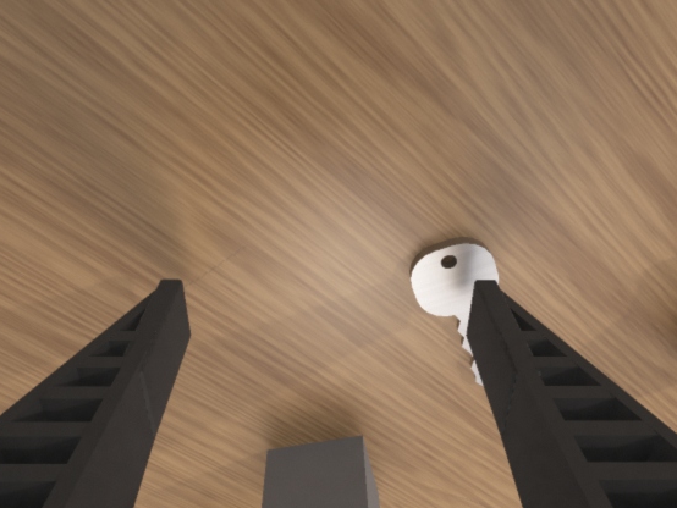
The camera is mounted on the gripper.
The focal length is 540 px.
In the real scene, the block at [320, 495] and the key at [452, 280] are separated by 7.3 cm, point to point.
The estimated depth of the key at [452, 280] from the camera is 13.3 cm.
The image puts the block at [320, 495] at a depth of 15.3 cm.
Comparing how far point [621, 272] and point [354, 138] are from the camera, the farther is point [621, 272].
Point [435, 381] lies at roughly 15.6 cm from the camera.
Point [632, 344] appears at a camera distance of 15.0 cm.
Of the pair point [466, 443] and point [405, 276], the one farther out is point [466, 443].
